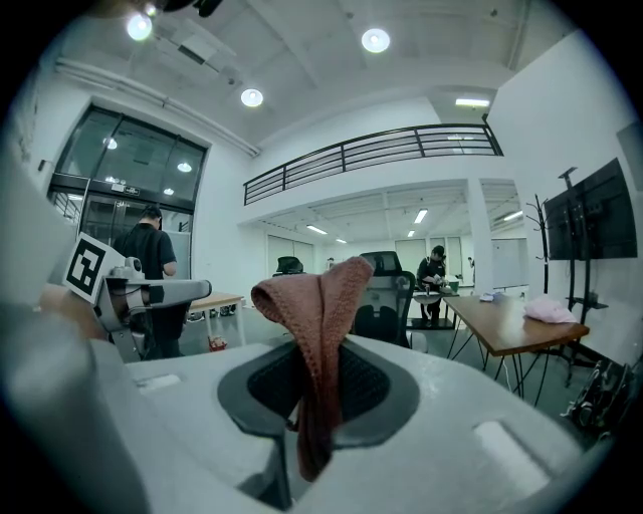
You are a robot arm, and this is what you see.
Operator: I need to know: is the surface at (342,183) nearer the camera than the surface at (276,131) is? Write 1 for yes and 0 for no.
Robot: 1
Operator: I need to know: is the surface at (211,323) nearer the camera than the surface at (226,153) is? Write 1 for yes and 0 for no.
Robot: 1
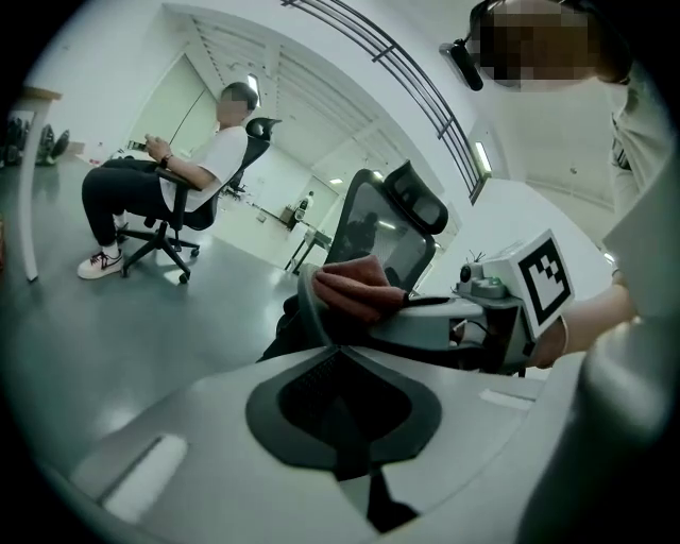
Operator: I need to know: is the surface at (214,363) nearer the camera than the surface at (214,237) is? Write 1 for yes and 0 for no.
Robot: 1
Operator: I need to know: is the surface at (384,213) nearer the camera than the surface at (309,121) is? Write 1 for yes and 0 for no.
Robot: 1
